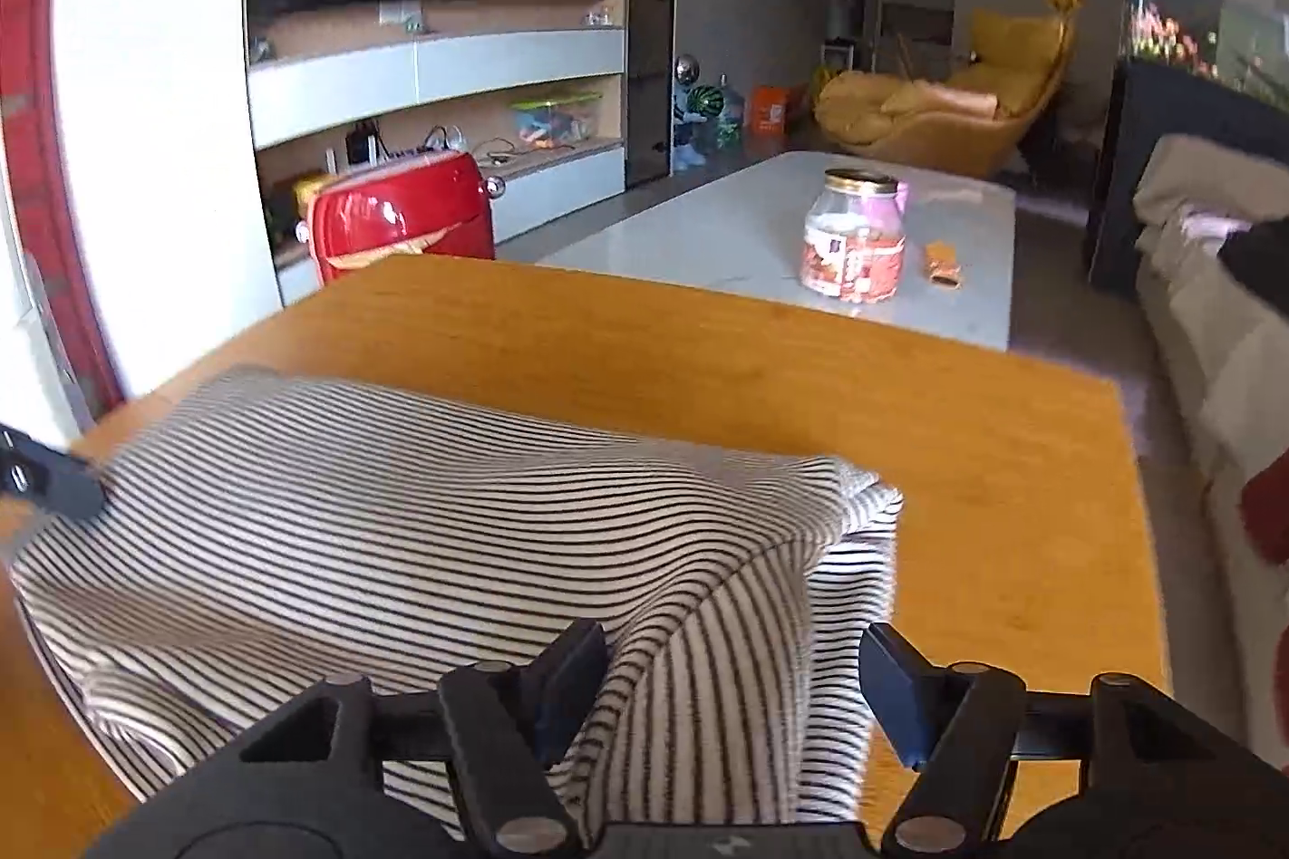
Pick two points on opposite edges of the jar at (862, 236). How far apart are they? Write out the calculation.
Physical size ~ 11.7 cm
Edges: (803, 232), (905, 240)
Size in pixels = sqrt((905 - 803)**2 + (240 - 232)**2) = 102 px
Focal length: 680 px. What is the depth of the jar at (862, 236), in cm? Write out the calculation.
Depth = focal length * physical size / size in pixels = 680 * 11.7 / 102 = 78.0 cm
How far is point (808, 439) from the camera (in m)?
0.311
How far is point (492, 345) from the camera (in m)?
0.382
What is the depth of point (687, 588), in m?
0.143
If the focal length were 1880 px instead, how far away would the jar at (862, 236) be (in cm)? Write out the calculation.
Depth = focal length * physical size / size in pixels = 1880 * 11.7 / 102 = 215.6 cm
